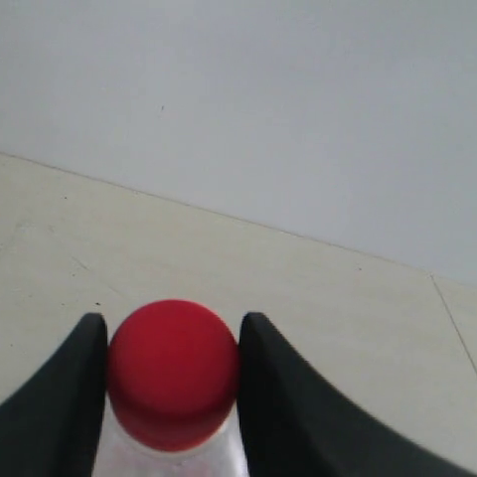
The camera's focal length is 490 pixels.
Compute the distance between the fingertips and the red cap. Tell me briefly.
16 mm away.
